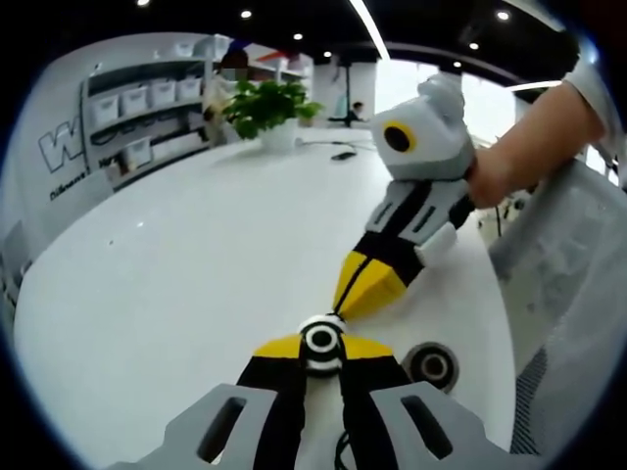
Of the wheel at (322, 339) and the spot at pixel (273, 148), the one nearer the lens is the wheel at (322, 339).
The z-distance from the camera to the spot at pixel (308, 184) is 404 mm.
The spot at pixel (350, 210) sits 308 mm from the camera.
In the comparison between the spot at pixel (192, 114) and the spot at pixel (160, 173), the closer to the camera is the spot at pixel (160, 173).
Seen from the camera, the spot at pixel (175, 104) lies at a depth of 1375 mm.
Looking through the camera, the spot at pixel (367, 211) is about 307 mm away.
